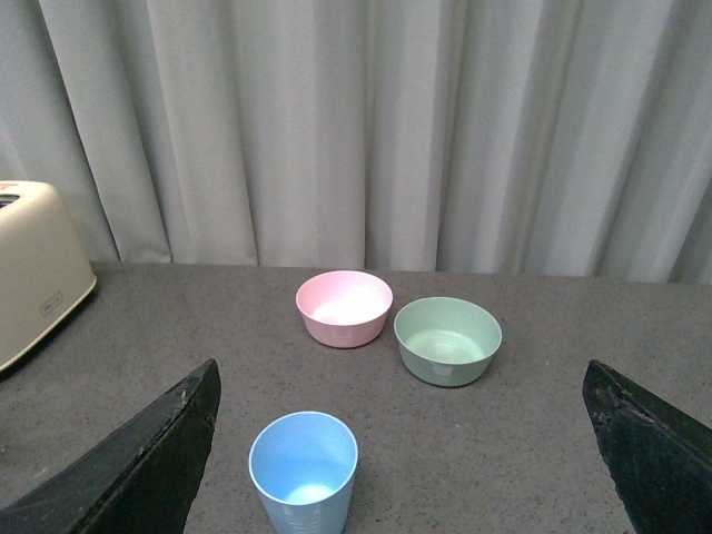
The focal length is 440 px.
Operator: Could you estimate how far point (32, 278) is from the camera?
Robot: approximately 52 cm
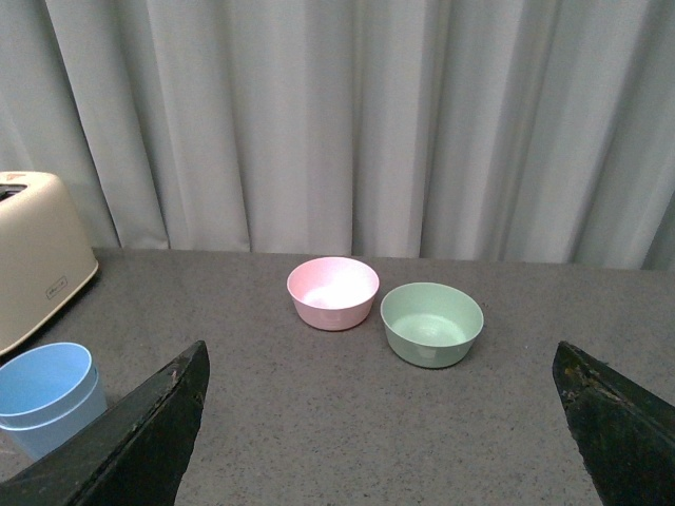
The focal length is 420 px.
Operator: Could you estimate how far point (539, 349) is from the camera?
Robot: approximately 50 cm
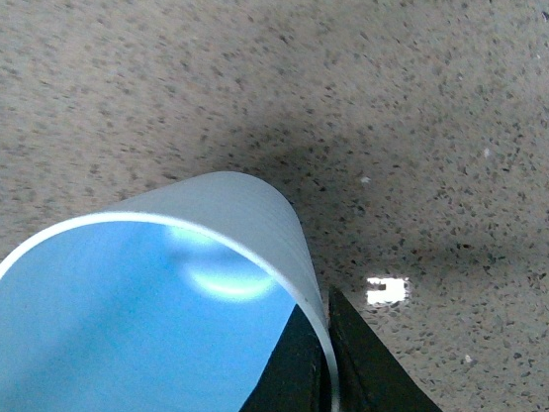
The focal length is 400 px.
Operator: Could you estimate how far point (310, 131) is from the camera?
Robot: approximately 17 cm
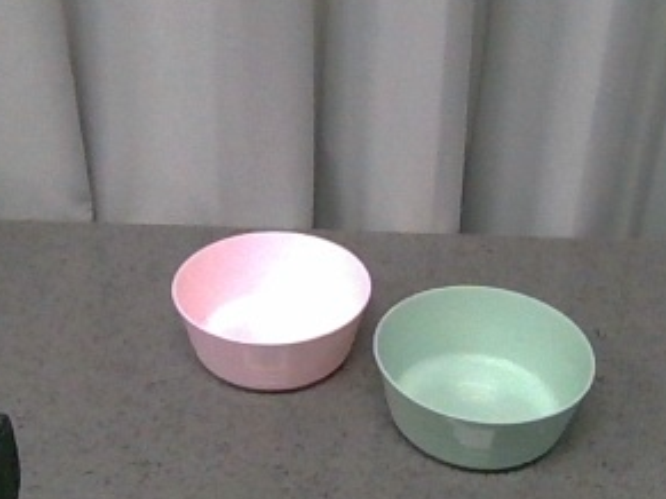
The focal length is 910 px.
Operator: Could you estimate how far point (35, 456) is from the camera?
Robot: approximately 49 cm
